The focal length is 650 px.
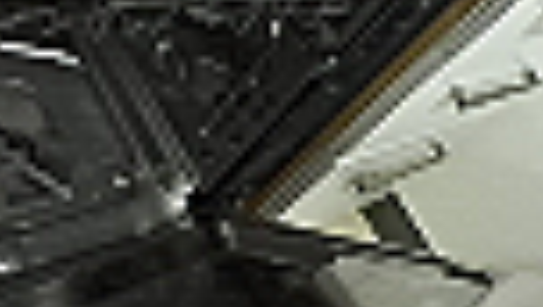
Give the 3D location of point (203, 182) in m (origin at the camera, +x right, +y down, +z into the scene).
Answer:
(-0.099, 0.044, 1.020)

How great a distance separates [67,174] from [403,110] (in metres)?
0.51

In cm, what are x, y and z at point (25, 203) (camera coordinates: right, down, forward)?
(-33.4, 7.1, 97.6)

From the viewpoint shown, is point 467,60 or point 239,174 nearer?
point 467,60

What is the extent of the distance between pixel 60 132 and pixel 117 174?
0.10m

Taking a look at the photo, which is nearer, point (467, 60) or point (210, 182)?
point (467, 60)

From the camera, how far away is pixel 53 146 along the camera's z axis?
1034mm

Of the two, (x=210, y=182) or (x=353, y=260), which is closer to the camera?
(x=353, y=260)

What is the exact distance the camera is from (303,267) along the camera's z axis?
837 mm

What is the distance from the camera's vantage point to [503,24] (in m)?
0.69

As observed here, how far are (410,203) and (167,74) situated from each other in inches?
23.23

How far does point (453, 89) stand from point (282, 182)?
0.27 meters

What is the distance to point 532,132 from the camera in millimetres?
1126

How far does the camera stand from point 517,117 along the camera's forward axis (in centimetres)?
114.2

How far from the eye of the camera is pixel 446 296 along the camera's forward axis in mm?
620

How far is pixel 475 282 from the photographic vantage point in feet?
2.08

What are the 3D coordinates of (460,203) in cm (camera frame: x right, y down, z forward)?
(38.6, 10.2, 128.2)

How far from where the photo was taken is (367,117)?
81.6 cm

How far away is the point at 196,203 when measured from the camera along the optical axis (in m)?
1.04

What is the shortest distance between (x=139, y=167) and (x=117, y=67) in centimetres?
16.7

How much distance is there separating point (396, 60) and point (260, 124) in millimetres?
228
